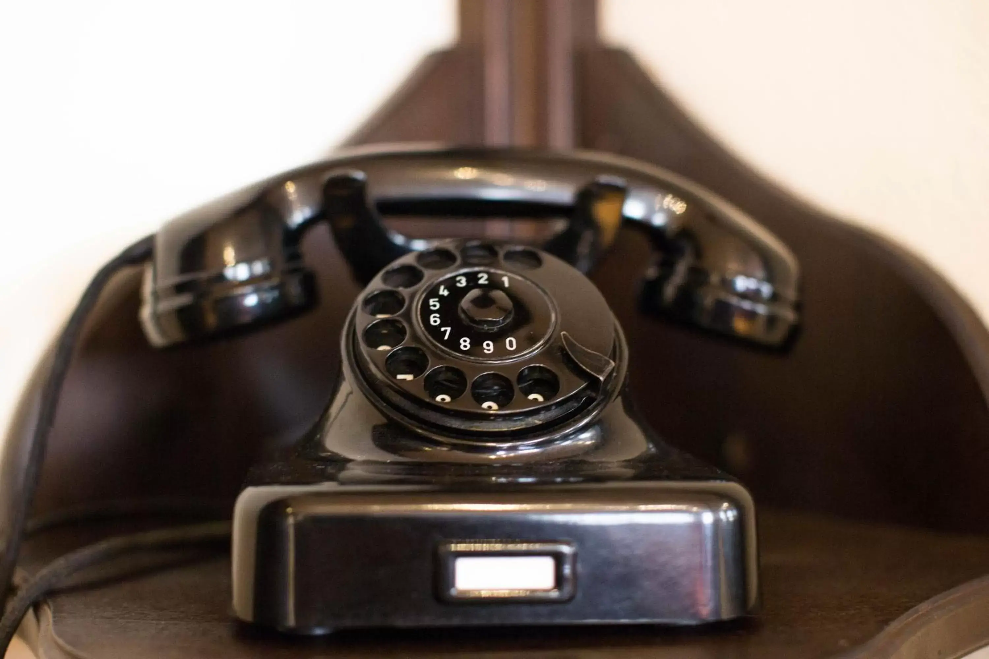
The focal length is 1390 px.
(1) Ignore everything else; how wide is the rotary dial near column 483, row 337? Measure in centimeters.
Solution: 8.0 cm
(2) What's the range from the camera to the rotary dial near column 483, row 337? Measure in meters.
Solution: 0.422 m
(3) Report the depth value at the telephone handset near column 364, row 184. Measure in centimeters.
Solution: 48.6 cm
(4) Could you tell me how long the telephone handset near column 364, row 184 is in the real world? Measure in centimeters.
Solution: 21.8 cm
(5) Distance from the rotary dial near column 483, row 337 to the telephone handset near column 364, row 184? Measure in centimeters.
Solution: 9.3 cm
